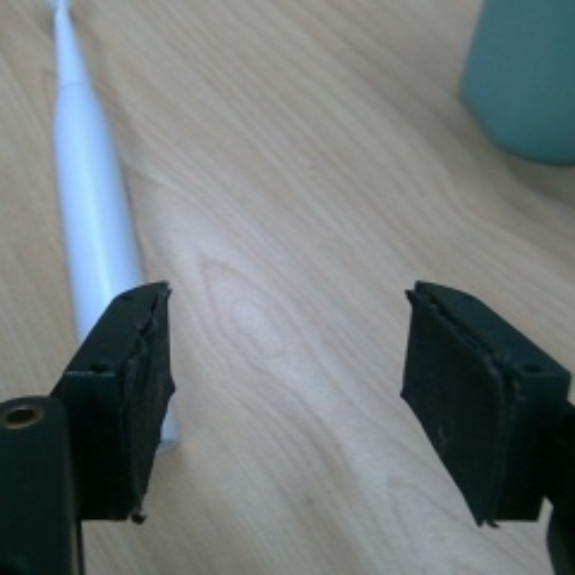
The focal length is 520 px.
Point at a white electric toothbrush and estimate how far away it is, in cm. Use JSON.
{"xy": [104, 257], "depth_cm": 17.5}
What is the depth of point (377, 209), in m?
0.201
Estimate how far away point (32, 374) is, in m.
0.179
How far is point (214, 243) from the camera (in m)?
0.197
